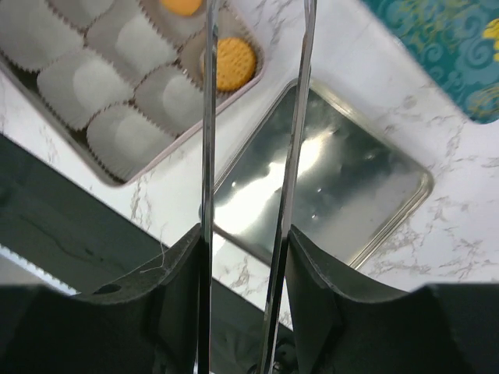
To center on the teal flowered rectangular tray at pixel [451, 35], the arm must translate right.
